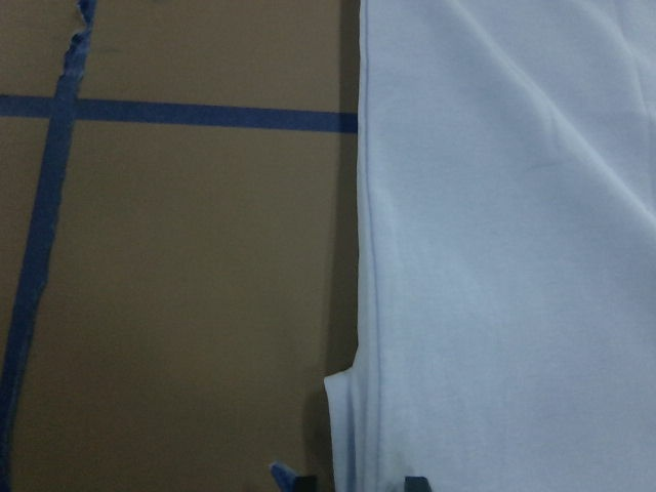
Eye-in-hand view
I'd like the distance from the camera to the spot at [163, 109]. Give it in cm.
20.5cm
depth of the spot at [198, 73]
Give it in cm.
21.2cm
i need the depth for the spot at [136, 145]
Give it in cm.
19.9cm
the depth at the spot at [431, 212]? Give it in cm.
20.3cm
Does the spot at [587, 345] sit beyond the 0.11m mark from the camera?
yep
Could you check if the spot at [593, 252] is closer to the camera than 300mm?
yep
